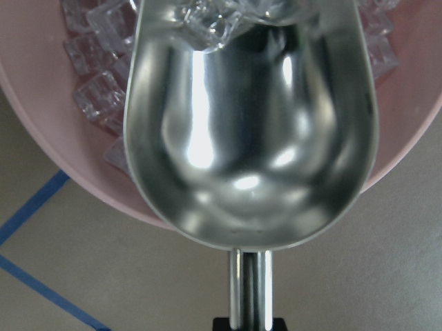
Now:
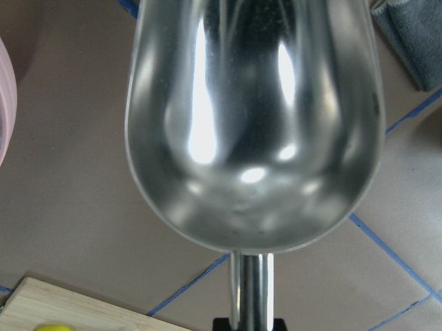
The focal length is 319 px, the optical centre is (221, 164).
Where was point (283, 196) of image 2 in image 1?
moved
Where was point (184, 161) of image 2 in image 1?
moved
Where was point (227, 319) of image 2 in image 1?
on the gripper
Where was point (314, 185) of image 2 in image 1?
moved
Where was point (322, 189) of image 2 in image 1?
moved
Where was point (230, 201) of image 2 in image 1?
moved
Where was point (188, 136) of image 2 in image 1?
moved
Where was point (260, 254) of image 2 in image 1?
on the gripper
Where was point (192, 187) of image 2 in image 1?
moved
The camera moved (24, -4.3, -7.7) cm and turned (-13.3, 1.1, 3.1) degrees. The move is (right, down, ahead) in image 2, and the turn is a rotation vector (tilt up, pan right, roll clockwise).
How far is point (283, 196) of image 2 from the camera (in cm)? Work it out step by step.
In image 1: it moved, so can't triangulate
Depth by eye ≈ 12.7 cm
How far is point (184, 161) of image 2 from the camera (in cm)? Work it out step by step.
In image 1: it moved, so can't triangulate
Depth by eye ≈ 13.5 cm
